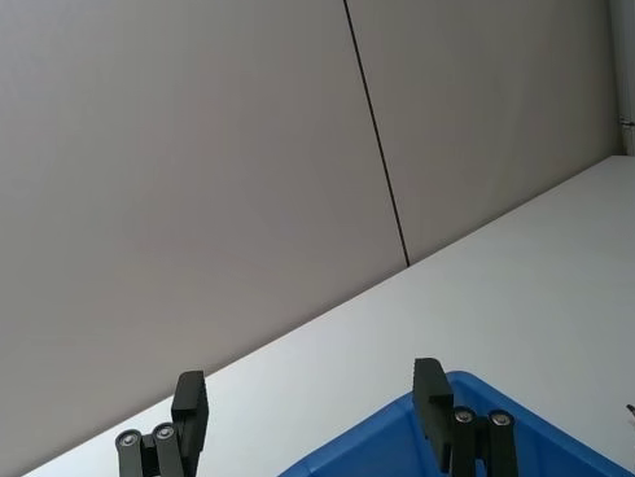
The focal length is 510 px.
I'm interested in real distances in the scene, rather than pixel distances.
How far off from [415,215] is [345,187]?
11.1cm

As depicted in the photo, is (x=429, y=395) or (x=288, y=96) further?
(x=288, y=96)

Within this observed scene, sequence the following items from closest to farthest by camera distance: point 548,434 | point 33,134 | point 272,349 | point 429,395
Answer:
point 429,395 < point 548,434 < point 33,134 < point 272,349

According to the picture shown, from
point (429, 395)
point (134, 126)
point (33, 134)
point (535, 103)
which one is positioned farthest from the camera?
point (535, 103)

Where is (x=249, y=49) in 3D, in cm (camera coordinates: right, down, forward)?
(-6.8, -18.9, 49.9)

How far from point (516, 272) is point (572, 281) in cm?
5.7

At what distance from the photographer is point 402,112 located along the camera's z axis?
1.981ft

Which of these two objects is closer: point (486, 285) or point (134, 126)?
point (134, 126)

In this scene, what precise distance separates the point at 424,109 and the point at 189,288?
1.135ft

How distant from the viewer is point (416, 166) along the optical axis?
2.067ft

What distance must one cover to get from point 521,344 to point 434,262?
0.616 ft

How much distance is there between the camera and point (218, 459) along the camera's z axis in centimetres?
42.6

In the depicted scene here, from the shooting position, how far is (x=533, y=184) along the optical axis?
0.737 metres

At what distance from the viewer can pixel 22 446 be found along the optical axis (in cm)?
45.8

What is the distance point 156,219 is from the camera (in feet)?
1.592

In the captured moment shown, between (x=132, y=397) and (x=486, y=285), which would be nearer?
(x=132, y=397)

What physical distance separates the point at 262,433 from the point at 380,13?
45.0 centimetres

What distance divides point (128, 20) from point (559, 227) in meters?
0.543

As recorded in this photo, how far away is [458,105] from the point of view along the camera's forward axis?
0.641 m

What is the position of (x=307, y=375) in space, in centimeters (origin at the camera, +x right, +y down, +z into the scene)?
(-1.0, 13.1, 50.1)

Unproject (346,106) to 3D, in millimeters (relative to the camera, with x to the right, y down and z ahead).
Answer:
(32, -147, 567)

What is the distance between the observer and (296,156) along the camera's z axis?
0.548 meters

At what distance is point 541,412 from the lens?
0.395 m
